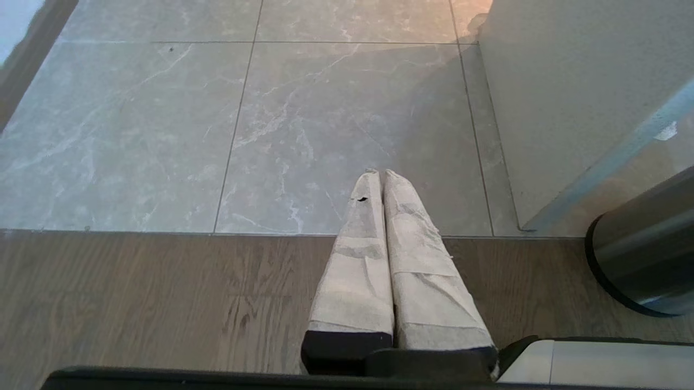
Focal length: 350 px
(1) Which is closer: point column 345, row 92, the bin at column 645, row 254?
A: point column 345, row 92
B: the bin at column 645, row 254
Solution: B
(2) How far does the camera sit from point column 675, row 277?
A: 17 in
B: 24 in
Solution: B
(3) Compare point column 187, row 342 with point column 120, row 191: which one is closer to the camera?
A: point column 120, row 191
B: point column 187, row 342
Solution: B
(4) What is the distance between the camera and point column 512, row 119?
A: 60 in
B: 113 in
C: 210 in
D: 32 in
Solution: D
